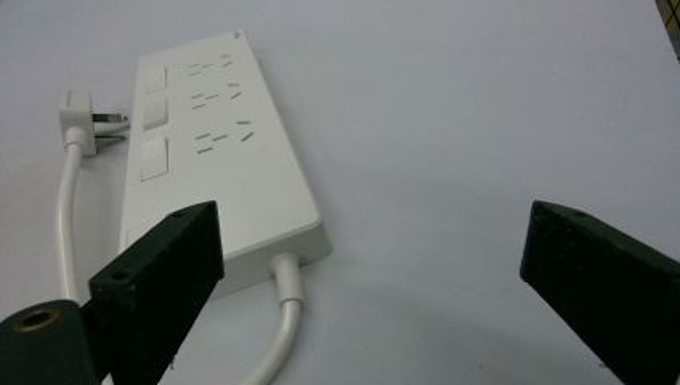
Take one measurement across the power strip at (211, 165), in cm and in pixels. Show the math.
Actual span: about 8.4 cm
Edge pixels: (124, 199), (287, 137)
Apparent span = sqrt((287 - 124)^2 + (199 - 137)^2) = 174 px
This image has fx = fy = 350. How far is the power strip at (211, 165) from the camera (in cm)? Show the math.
Depth = focal length * actual span / apparent span = 350 * 8.4 / 174 = 16.9 cm
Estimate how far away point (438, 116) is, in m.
0.215
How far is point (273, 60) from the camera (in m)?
0.290
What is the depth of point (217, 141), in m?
0.187
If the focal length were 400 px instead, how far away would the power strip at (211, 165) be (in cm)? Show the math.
Depth = focal length * actual span / apparent span = 400 * 8.4 / 174 = 19.3 cm
